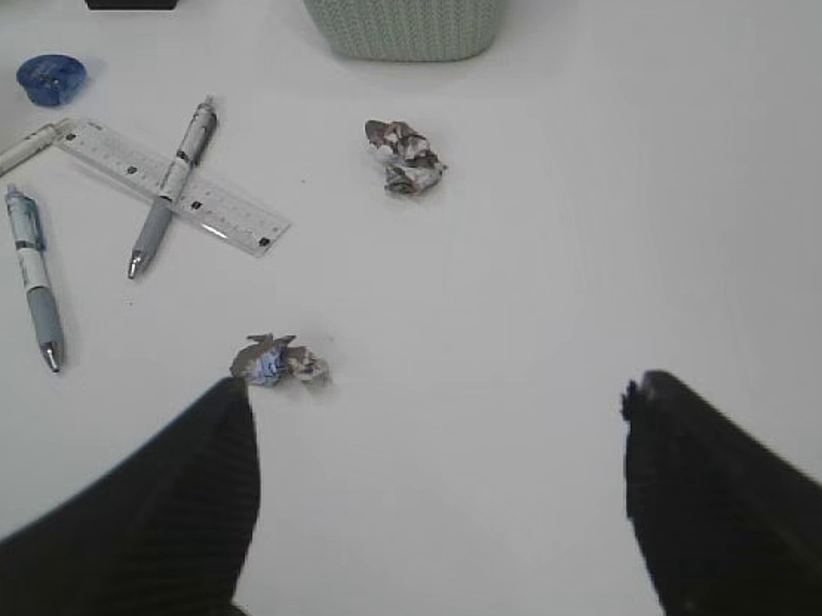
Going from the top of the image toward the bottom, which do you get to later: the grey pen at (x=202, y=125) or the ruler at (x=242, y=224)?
the ruler
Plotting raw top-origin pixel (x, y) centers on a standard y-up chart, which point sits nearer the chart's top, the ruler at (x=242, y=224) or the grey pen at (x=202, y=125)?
the ruler
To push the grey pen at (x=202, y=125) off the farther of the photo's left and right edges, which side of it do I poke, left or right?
left
